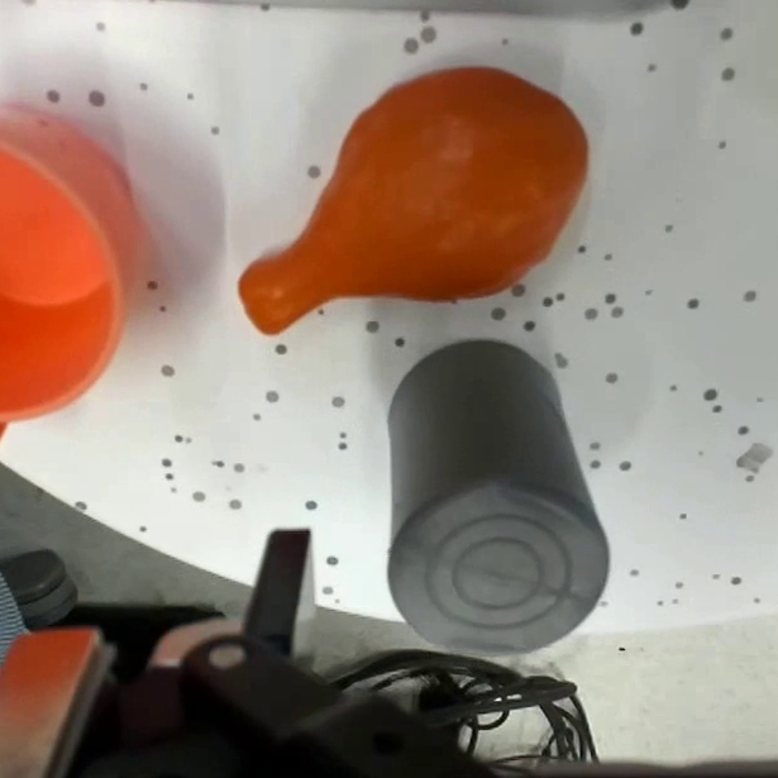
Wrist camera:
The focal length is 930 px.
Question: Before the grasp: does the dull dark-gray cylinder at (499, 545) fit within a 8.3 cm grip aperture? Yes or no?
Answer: yes

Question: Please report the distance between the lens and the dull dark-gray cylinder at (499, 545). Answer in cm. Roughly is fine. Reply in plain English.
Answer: The estimated depth of the dull dark-gray cylinder at (499, 545) from the camera is 17 cm.

